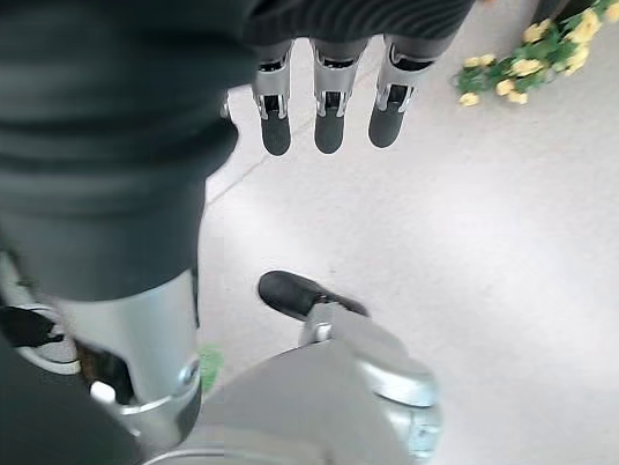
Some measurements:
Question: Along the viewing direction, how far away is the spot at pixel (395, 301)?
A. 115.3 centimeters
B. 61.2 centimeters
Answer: B

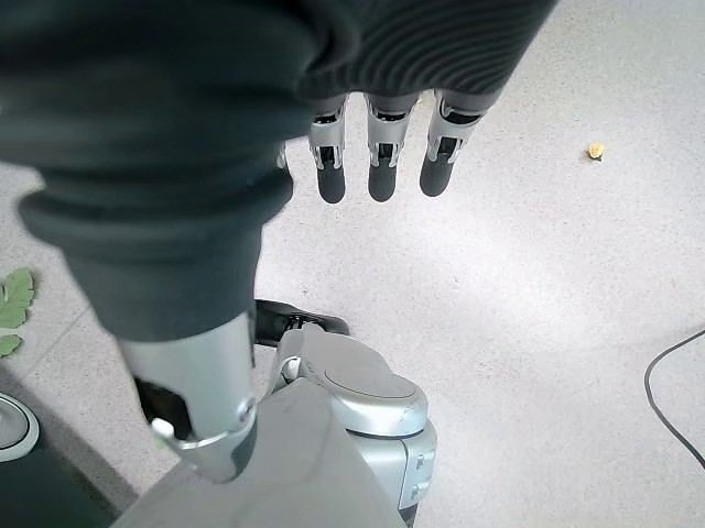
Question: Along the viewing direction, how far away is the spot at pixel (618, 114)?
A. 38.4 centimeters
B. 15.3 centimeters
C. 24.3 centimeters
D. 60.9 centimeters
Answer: D

